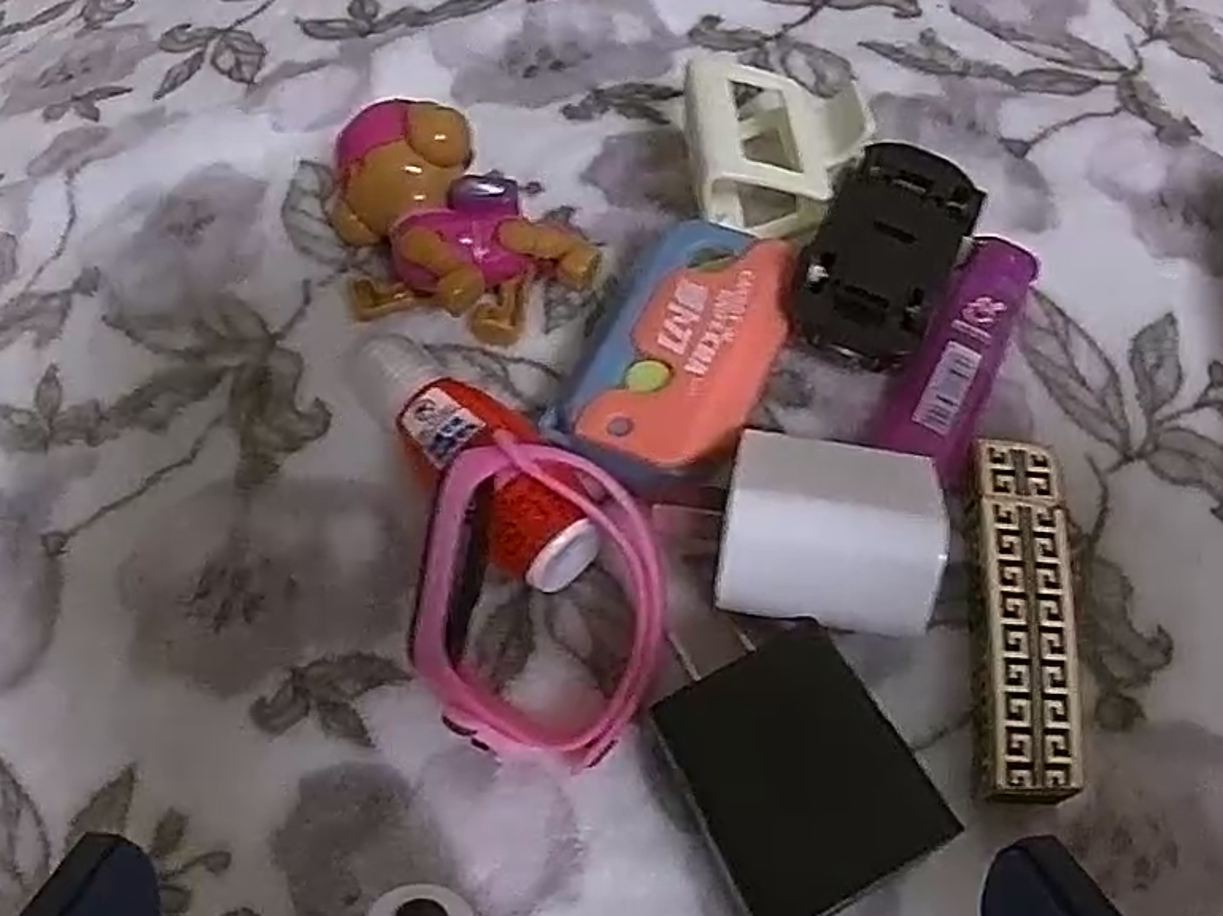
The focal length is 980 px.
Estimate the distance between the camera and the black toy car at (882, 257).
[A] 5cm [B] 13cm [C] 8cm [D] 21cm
[D] 21cm
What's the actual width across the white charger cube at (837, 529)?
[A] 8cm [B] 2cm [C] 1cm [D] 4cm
[D] 4cm
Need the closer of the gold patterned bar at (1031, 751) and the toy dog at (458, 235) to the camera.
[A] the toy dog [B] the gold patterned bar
[B] the gold patterned bar
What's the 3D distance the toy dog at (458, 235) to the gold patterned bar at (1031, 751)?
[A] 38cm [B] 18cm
[B] 18cm
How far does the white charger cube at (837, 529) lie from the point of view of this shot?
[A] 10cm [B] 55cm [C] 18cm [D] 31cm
[C] 18cm
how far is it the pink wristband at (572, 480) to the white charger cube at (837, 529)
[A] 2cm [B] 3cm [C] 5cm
[C] 5cm
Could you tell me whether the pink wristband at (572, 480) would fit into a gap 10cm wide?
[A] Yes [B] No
[A] Yes
